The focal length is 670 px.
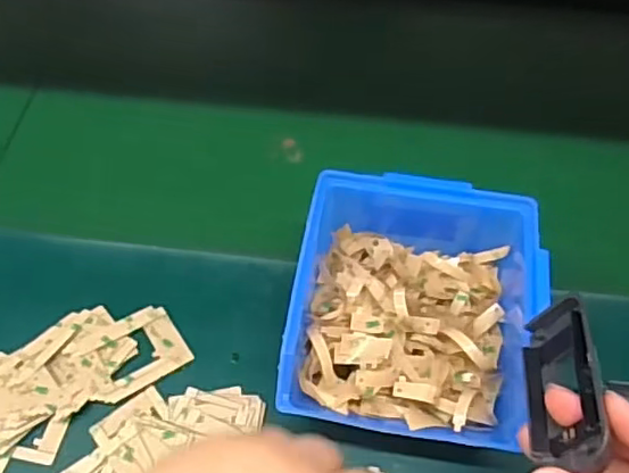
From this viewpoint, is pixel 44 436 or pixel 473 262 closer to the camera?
pixel 44 436

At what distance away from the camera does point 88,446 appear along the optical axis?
1.150ft

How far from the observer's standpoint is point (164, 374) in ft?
1.224

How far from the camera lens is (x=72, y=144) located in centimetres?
48.0

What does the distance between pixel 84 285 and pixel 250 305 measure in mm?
100

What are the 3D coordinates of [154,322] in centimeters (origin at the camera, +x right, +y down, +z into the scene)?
(-9.3, 5.0, 39.0)

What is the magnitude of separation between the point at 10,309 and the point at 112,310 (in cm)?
6.1

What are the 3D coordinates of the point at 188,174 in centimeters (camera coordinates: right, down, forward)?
(-8.9, -4.4, 47.4)

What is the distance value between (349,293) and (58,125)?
0.857 feet

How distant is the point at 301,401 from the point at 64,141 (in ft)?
0.900

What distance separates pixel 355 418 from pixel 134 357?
0.133 meters

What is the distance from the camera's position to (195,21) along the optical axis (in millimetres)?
1289

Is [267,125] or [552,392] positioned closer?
[552,392]

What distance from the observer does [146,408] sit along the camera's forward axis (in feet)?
1.184

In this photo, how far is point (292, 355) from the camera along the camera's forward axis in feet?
1.043

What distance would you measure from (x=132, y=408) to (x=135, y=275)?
0.267ft

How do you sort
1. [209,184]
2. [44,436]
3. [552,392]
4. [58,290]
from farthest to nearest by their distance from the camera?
[209,184] > [58,290] > [44,436] > [552,392]

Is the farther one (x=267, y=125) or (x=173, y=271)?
(x=267, y=125)

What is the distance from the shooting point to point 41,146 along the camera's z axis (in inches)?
18.78

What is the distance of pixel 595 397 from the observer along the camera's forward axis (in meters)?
0.239

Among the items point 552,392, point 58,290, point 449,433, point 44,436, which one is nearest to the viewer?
point 552,392

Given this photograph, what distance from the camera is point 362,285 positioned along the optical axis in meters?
0.365

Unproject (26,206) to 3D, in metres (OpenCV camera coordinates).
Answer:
(-0.198, -0.021, 0.461)
